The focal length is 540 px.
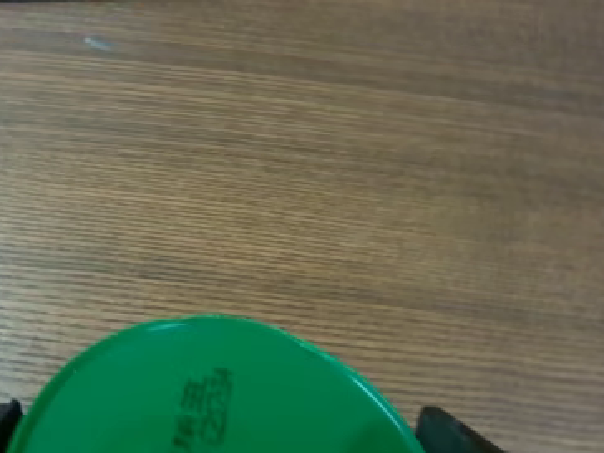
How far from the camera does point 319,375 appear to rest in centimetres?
9.3

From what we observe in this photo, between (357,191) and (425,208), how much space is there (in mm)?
27

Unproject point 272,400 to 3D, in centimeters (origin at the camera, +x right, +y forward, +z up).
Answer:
(-0.5, 8.6, -2.8)

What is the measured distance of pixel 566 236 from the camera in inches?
8.79

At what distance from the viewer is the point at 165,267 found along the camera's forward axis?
0.18 m

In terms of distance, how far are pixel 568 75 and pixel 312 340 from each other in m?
0.18

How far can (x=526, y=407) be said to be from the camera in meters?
0.19

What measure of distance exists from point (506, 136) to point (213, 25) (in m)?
0.14

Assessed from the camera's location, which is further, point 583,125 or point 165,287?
point 583,125

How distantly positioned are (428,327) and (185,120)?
0.12 meters

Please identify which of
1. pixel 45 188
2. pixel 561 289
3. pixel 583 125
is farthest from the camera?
pixel 583 125

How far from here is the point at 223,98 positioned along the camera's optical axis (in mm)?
228

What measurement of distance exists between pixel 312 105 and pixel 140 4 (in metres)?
0.10

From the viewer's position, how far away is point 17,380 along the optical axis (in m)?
0.16

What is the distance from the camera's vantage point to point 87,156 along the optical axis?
20.1 cm

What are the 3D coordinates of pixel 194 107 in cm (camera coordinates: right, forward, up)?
(-4.5, 22.3, 5.0)

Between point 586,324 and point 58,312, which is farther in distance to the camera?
point 586,324

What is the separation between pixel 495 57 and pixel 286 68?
0.10 meters

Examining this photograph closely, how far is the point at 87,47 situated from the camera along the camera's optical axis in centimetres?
22.9

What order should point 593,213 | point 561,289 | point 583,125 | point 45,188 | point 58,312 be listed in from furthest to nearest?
point 583,125 → point 593,213 → point 561,289 → point 45,188 → point 58,312

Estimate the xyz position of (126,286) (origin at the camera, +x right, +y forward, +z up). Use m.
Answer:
(-0.061, 0.179, -0.021)

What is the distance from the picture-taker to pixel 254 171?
0.696 feet

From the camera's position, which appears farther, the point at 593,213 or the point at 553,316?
the point at 593,213
